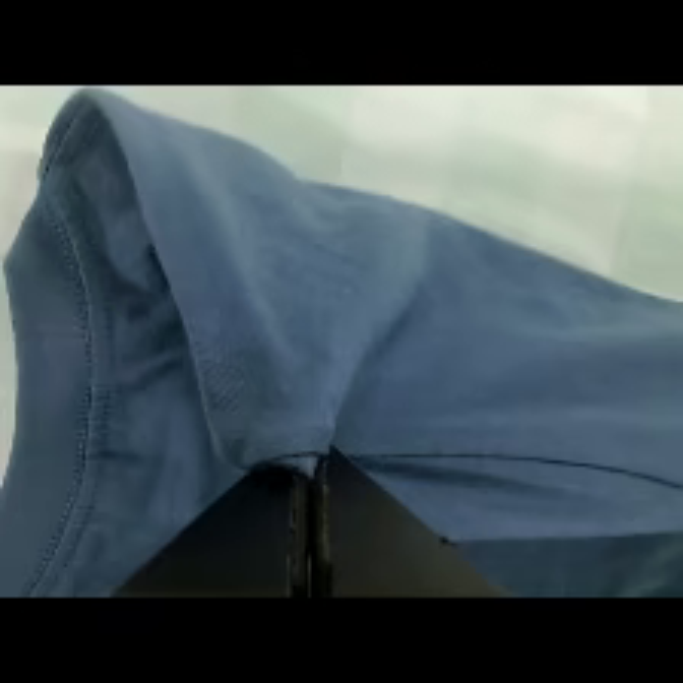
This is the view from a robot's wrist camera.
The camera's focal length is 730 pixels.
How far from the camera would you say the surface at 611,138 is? Looks like 0.28 meters.
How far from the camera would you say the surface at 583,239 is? Looks like 0.28 meters.
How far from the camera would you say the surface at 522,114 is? Looks like 0.27 meters.
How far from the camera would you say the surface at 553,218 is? Looks like 0.28 meters.
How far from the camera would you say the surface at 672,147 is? Looks like 0.29 meters.
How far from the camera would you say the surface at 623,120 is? Looks like 0.28 meters.
